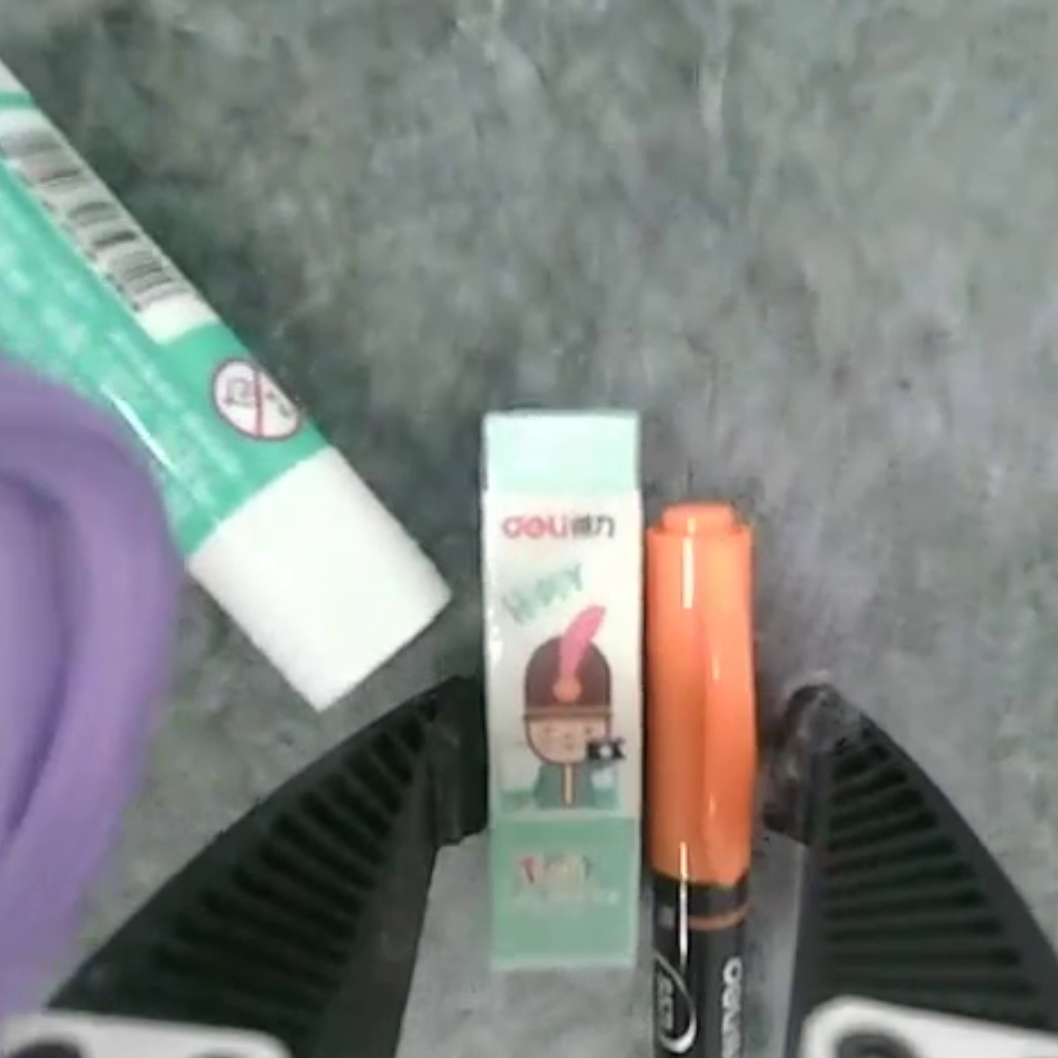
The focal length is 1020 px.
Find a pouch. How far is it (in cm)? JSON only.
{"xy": [30, 683], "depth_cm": 12.4}
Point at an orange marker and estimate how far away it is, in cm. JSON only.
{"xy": [701, 729], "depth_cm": 11.2}
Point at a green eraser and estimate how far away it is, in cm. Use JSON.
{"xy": [565, 720], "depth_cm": 11.4}
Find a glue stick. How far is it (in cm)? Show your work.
Position in the image: (121, 340)
Edges: (59, 380), (183, 273)
Size in pixels = sqrt((183 - 59)^2 + (380 - 273)^2) = 164 px
Physical size ≈ 1.6 cm
Depth = focal length * physical size / size in pixels = 1020 * 1.6 / 164 = 10.0 cm
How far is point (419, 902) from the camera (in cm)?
10.9
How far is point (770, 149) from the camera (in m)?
0.12
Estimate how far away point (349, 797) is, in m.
0.10
